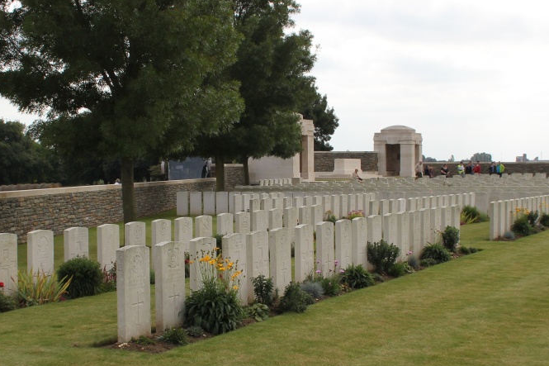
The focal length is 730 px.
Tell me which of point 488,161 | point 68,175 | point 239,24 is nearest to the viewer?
point 239,24

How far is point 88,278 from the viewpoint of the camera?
9.75 metres

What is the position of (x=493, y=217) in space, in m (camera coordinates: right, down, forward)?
(4.62, 0.74, 15.52)

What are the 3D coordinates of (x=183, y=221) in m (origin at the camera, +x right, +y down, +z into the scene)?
(-1.30, 0.56, 10.49)

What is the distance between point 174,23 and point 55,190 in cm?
633

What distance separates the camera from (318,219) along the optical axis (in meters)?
15.1

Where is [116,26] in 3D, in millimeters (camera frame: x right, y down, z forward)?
(-3466, -3423, 16216)

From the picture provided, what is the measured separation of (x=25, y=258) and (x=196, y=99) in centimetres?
568

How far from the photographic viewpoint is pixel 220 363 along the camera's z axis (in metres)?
6.09

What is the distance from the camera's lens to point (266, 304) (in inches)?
326

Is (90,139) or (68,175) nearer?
(90,139)

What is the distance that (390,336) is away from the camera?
7.09 m

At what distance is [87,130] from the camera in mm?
16986

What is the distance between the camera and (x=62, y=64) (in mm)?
17092

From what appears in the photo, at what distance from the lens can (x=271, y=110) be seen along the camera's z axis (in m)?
27.3

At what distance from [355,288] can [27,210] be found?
1091 centimetres

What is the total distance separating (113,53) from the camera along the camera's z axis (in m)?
16.8

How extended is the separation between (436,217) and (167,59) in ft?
23.1

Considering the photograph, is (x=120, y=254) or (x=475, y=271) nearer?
(x=120, y=254)

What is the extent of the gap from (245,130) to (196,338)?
1989 centimetres

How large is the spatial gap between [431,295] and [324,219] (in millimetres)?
7924

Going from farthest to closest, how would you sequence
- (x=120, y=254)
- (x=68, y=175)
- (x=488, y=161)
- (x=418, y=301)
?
(x=488, y=161) → (x=68, y=175) → (x=418, y=301) → (x=120, y=254)

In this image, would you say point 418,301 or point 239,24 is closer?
point 418,301
